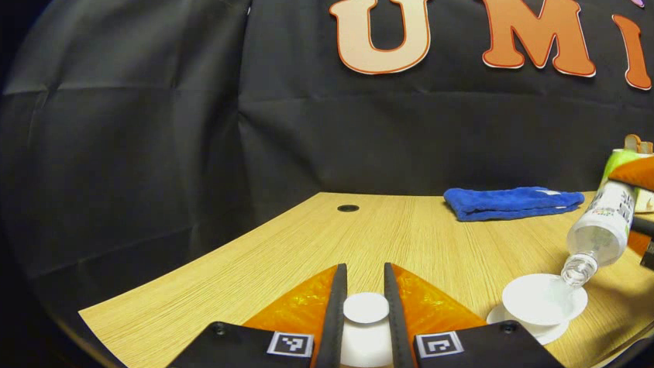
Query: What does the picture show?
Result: A gripper with orange fingers is at a wooden table, where a bottle is tilted over a white cup near a blue cloth, with a black curtain behind.
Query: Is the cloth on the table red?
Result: No, it's blue.
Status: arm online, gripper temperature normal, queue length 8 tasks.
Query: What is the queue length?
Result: The queue length is 8 tasks.
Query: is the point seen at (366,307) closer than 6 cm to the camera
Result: no
